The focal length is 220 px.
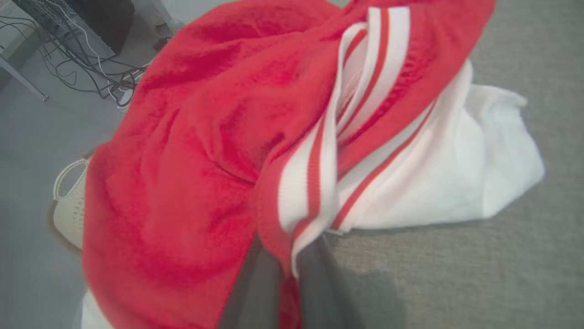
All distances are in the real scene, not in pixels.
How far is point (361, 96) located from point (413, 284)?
0.081 meters

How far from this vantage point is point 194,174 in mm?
118

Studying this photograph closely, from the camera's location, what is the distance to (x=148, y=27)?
1.265 m

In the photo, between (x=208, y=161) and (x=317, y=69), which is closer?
(x=317, y=69)

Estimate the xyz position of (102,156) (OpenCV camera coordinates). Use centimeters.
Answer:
(-13.3, -1.4, 15.4)

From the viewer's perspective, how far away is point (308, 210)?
7.6cm

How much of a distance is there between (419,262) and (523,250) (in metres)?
0.041

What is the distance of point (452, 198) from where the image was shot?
0.282 feet

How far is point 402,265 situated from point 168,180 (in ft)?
0.407

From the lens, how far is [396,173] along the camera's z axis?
0.308 feet

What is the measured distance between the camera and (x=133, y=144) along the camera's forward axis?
15.6 cm

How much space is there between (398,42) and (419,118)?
3.0 centimetres

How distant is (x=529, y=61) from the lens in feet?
0.395

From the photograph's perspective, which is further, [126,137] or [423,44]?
[126,137]

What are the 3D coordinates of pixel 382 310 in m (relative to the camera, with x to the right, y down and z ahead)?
(0.038, 0.056, 0.093)

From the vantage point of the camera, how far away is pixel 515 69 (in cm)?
12.1

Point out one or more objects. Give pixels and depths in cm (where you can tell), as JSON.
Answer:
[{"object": "basket", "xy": [66, 205], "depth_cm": 53.5}, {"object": "floor", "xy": [27, 137]}]

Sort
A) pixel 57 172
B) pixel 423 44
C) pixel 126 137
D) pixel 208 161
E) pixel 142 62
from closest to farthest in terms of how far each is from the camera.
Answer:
pixel 423 44 → pixel 208 161 → pixel 126 137 → pixel 57 172 → pixel 142 62
